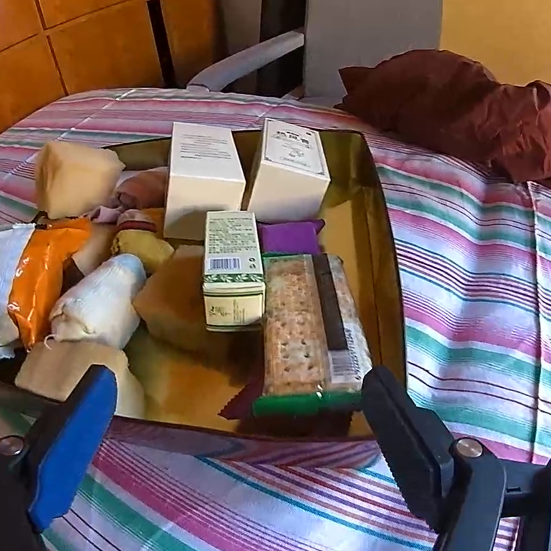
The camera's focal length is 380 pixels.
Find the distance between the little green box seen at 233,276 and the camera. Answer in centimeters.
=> approximately 18 centimeters
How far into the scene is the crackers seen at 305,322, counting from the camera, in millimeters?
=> approximately 181 millimeters
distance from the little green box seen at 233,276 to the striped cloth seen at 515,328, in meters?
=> approximately 0.20 meters
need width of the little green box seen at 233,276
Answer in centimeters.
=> approximately 3 centimeters
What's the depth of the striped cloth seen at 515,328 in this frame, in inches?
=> approximately 8 inches
